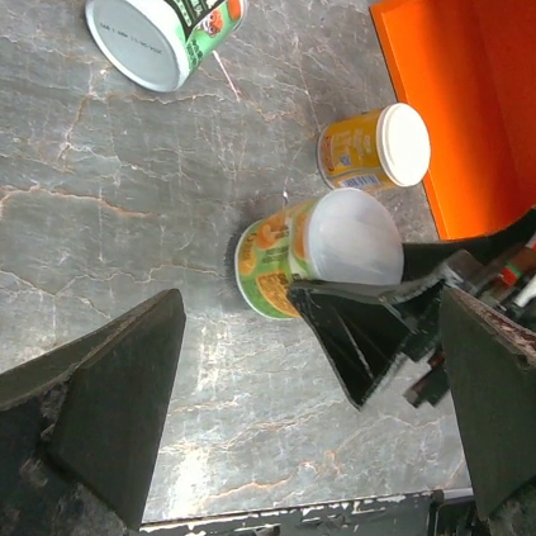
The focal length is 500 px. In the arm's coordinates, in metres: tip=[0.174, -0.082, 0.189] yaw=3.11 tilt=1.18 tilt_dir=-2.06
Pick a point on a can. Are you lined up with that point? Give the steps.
Can: at (170, 8)
Going straight down, the gripper lands at: (71, 293)
Gap right in the image ≈ 0.018 m
Gap up in the image ≈ 0.149 m
Image right, in the arm's axes = (cos(yaw), sin(yaw)) = (cos(3.11), sin(3.11)) = (-1.000, 0.032)
Image up, in the arm's axes = (-sin(yaw), cos(yaw)) = (-0.032, -1.000)
Move = gap right × image right + gap up × image up = 0.018 × (-1.000, 0.032) + 0.149 × (-0.032, -1.000) = (-0.023, -0.148) m
Target = tip + move = (0.174, -0.082) + (-0.023, -0.148) = (0.151, -0.230) m
Length of the move = √((-0.023)² + (-0.148)²) = 0.150 m
Lined up (within 0.02 m)? 0.150 ≥ 0.02, so no
